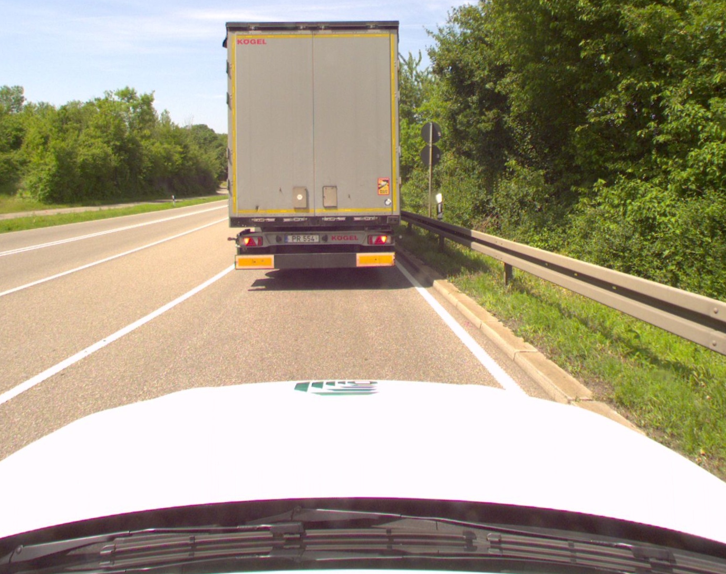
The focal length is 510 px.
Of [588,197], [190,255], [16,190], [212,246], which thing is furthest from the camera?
[16,190]

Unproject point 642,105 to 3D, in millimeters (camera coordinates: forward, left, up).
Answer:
(8669, -4767, 3078)

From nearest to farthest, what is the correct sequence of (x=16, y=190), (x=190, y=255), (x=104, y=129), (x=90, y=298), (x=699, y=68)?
1. (x=90, y=298)
2. (x=699, y=68)
3. (x=190, y=255)
4. (x=16, y=190)
5. (x=104, y=129)

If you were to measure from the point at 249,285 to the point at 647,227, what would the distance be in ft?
20.2

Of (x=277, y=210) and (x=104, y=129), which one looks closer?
(x=277, y=210)

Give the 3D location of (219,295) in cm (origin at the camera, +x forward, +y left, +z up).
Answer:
(728, 206, -10)

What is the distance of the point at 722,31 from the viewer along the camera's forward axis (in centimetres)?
487

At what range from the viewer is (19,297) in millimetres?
7099

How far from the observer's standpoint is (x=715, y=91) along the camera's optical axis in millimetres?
8257

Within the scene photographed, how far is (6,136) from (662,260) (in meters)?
73.8

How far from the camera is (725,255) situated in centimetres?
656

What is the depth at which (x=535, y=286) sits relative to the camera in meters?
7.77

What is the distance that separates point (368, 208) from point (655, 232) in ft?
13.7

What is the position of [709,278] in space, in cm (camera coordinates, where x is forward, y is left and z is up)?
(671, -423, 16)

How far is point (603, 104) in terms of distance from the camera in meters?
8.60

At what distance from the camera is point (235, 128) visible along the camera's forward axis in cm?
718

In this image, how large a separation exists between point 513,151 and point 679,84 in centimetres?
723

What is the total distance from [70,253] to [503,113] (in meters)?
11.8

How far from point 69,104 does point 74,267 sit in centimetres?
7199

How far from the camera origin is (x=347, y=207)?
25.1 ft

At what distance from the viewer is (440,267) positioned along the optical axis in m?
9.06

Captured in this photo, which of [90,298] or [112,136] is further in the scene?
[112,136]

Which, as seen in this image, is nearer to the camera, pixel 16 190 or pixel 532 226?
pixel 532 226
